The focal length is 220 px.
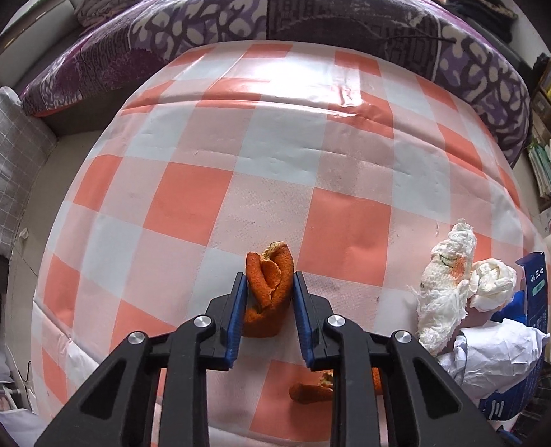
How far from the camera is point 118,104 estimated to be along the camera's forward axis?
0.423 metres

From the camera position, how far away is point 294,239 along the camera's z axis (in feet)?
0.443

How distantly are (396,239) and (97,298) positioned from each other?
0.737 ft

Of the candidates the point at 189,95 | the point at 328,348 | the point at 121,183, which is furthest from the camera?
the point at 189,95

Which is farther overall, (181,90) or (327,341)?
(181,90)

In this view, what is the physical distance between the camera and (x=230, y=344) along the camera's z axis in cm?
6.9

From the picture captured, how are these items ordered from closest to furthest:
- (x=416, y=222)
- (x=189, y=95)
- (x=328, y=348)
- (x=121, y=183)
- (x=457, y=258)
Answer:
(x=328, y=348)
(x=457, y=258)
(x=416, y=222)
(x=121, y=183)
(x=189, y=95)

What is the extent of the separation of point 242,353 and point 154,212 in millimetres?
114

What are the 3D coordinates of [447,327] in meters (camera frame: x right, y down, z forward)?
(0.095, 0.056, 0.084)

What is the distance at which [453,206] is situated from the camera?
0.134 m

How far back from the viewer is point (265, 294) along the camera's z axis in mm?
105

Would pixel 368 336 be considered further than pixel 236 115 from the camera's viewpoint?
No

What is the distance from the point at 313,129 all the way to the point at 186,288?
0.142 meters

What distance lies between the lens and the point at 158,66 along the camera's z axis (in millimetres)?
311

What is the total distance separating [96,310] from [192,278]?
94 mm

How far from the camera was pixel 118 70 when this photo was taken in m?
0.309

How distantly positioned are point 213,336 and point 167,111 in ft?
0.657

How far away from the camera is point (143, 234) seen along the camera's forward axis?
14.0 cm

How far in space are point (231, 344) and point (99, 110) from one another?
76.2 centimetres

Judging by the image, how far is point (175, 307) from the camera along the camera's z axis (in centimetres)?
12.3

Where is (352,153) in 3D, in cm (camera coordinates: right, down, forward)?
(5.6, -5.0, 14.8)

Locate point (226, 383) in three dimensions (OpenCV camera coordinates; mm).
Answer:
(-29, 96, 105)
